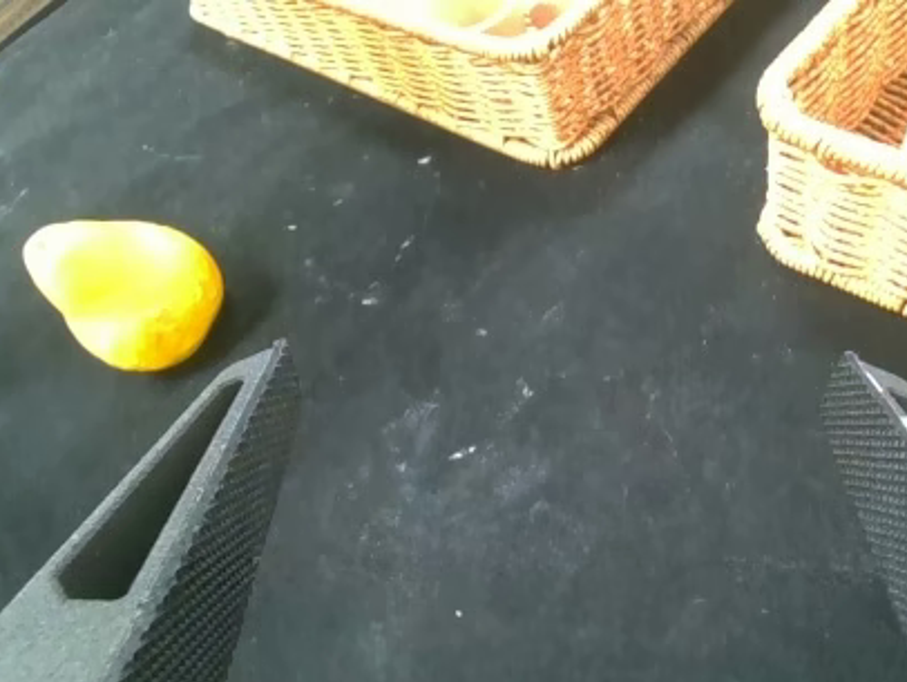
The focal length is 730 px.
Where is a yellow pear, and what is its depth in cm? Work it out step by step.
Position in the image: (126, 291)
Edge pixels: (123, 220), (123, 370)
Apparent size = 370 - 220 = 150 px
Physical size ≈ 7.0 cm
Distance from the camera = focal length · physical size / apparent size = 730 · 7.0 / 150 = 34.1 cm
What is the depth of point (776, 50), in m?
0.354
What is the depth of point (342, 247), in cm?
37.6
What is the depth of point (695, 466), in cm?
26.3
